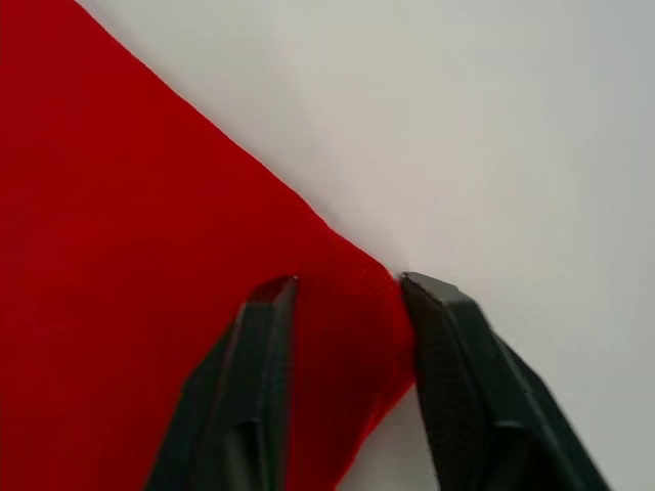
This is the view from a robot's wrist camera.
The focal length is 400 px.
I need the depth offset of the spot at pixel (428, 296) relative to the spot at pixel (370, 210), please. Approximately -3.2 centimeters.
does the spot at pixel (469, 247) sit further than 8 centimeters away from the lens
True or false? True.
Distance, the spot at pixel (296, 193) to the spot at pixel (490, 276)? Approximately 5.5 centimeters.
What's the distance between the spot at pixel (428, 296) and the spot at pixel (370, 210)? Approximately 3.8 centimeters.
